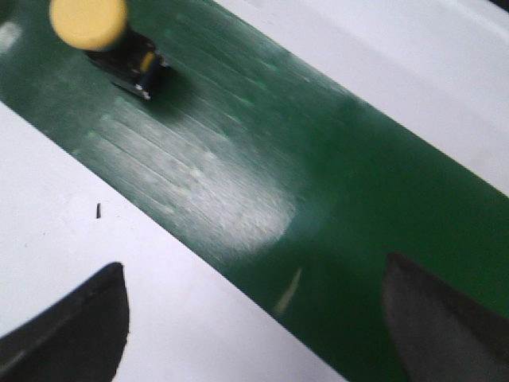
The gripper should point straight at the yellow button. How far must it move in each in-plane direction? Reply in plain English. 88 mm left and 75 mm up, then it's aligned.
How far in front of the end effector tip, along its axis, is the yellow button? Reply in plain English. The yellow button is 122 mm ahead.
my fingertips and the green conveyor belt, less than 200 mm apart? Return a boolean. True
